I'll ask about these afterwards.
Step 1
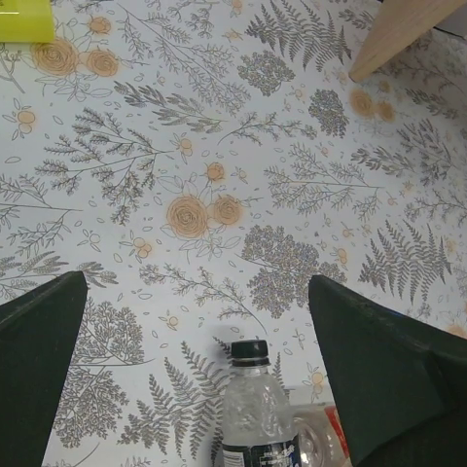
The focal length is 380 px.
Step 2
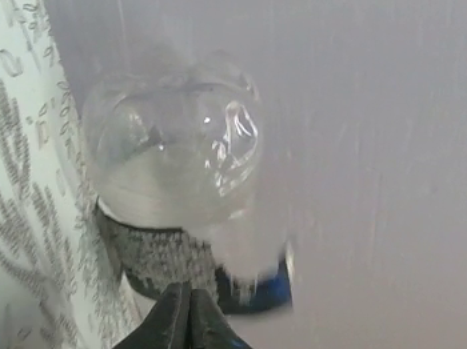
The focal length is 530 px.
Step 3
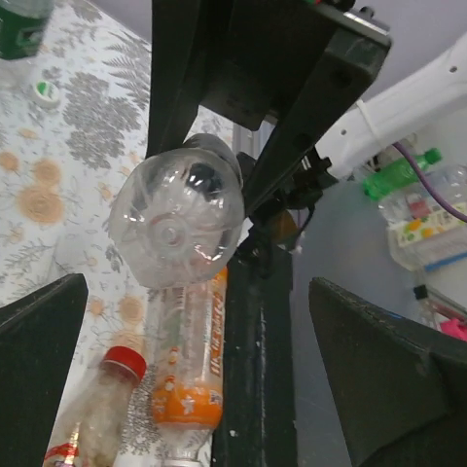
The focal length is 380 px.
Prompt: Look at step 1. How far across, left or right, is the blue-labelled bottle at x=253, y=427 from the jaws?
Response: 41 mm to the right

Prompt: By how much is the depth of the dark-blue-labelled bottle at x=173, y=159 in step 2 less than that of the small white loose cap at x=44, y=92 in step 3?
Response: 253 mm

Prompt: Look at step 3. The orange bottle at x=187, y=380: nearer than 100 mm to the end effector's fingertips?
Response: no

